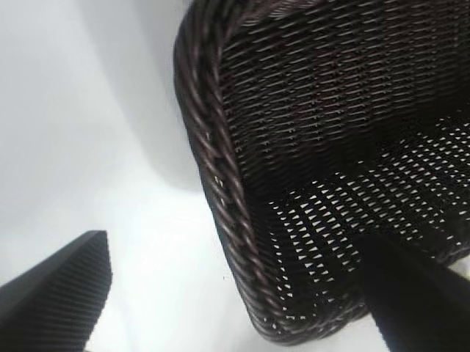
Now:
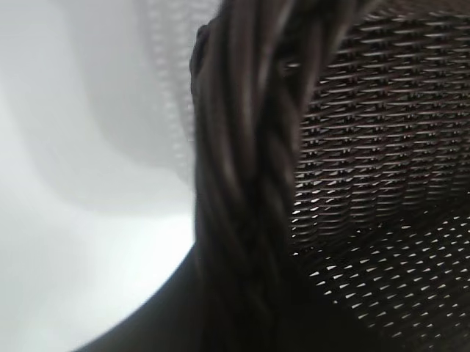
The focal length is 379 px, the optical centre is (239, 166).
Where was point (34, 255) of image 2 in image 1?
[76, 146]
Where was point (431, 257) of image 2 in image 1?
[430, 208]
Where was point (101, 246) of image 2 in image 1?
[138, 153]
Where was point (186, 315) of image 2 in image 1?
on the gripper
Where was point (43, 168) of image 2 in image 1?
[108, 63]
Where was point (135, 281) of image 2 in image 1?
[158, 196]
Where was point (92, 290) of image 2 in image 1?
[118, 195]
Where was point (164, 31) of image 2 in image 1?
out of view
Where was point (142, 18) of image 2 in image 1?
out of view
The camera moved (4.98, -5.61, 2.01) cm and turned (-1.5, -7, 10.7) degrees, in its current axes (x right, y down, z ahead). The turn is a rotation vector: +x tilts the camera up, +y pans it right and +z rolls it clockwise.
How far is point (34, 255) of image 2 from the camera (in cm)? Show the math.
Same point in image 1: (76, 146)
Lens distortion: small
Without the rotation = (76, 146) rotated by (1.5, 7, -10.7) degrees = (126, 162)
Parallax in y = 162 - 255 = -93 px
Pixels from centre = 162 - 166 = -4 px
Depth = (focal length × move down - pixels from centre × move ahead) / parallax = (379 × (-5.61) - (-4) × 2.01) / (-93) = (-2126.19 - (-8.04)) / (-93) = -2118.15 / (-93) = 22.8 cm
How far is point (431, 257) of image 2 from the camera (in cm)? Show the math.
Same point in image 1: (430, 208)
Lens distortion: small
Without the rotation = (430, 208) rotated by (1.5, 7, -10.7) degrees = (496, 157)
Parallax in y = 157 - 257 = -100 px
Pixels from centre = 157 - 166 = -9 px
Depth = (focal length × move down - pixels from centre × move ahead) / parallax = (379 × (-5.61) - (-9) × 2.01) / (-100) = (-2126.19 - (-18.09)) / (-100) = -2108.1 / (-100) = 21.1 cm
